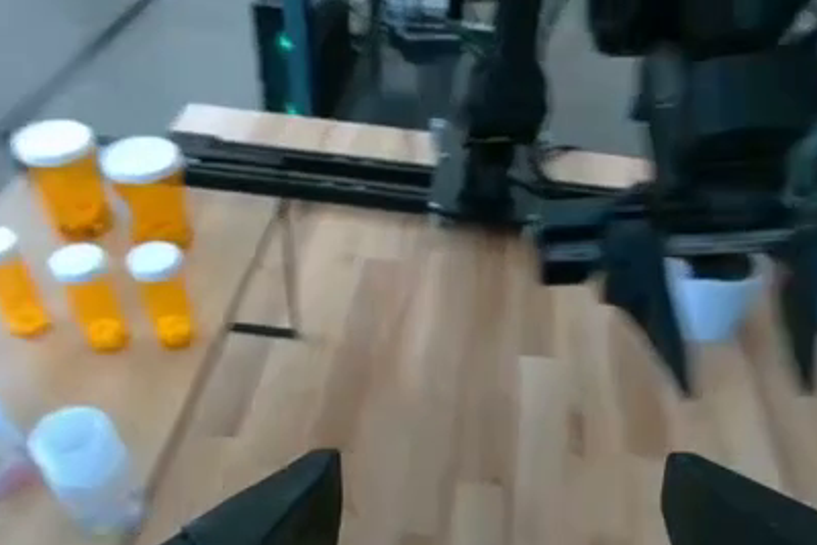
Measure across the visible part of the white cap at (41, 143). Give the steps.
Physical size ≈ 5.0 cm
Endpoints: (11, 143), (94, 143)
Size in the image = 94 - 11 = 83 px
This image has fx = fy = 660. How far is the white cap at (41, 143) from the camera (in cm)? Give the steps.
Distance = focal length · physical size / size in the image = 660 · 5.0 / 83 = 39.8 cm
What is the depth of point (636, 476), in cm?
53.9
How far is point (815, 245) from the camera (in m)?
0.316
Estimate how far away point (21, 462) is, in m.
0.316
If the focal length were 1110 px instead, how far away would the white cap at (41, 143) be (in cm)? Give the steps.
Distance = focal length · physical size / size in the image = 1110 · 5.0 / 83 = 66.9 cm
